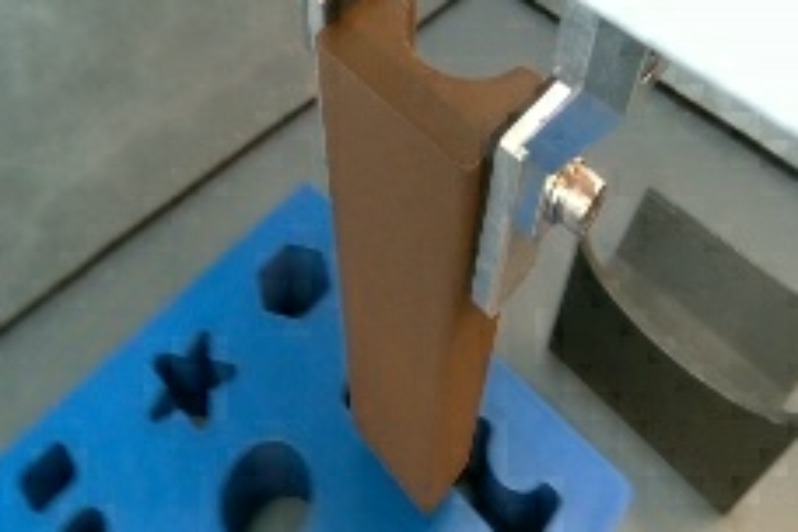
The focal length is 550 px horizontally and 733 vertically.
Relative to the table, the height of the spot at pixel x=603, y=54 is 0.229 m.
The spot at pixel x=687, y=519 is 0.000 m above the table.
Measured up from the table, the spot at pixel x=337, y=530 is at 0.049 m.
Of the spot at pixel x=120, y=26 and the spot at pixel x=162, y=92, the spot at pixel x=162, y=92 is lower.
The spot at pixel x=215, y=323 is 0.048 m above the table.
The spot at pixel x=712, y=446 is 0.031 m above the table.
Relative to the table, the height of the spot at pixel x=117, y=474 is 0.049 m.
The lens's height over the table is 0.285 m.
